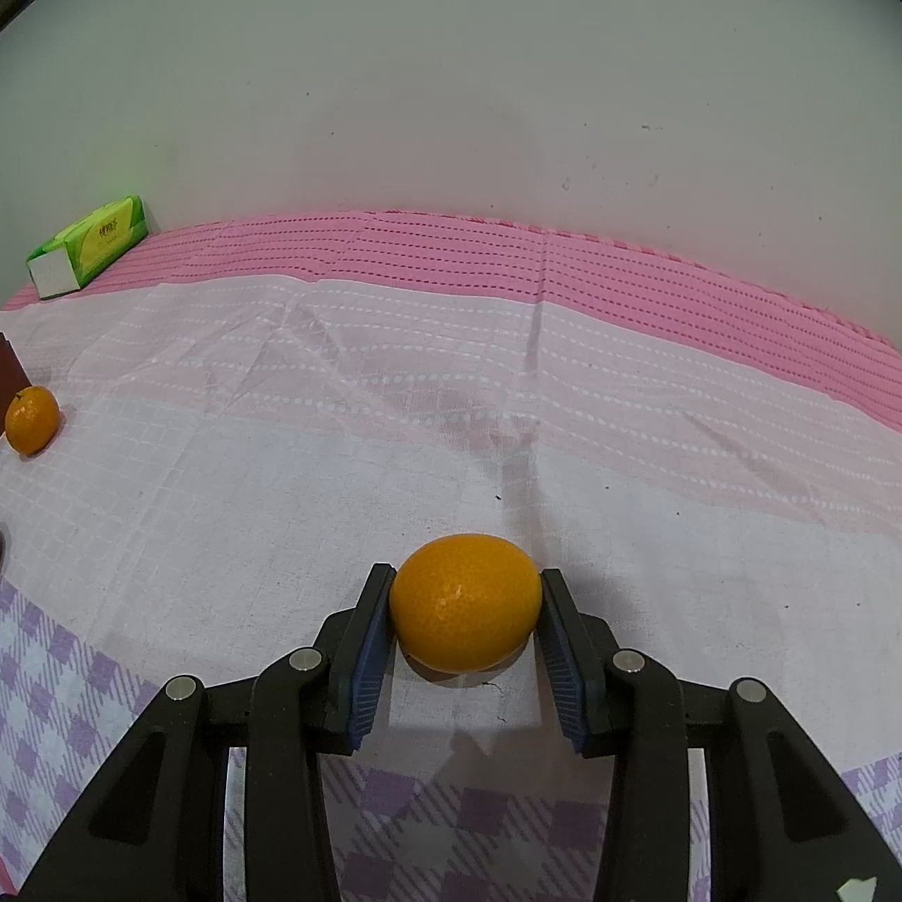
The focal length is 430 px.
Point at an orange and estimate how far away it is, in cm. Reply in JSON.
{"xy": [465, 596], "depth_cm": 9.4}
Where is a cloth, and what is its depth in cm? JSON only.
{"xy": [288, 402], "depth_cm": 17.3}
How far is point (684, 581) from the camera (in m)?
0.13
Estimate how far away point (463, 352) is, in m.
0.20
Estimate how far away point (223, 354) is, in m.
0.20
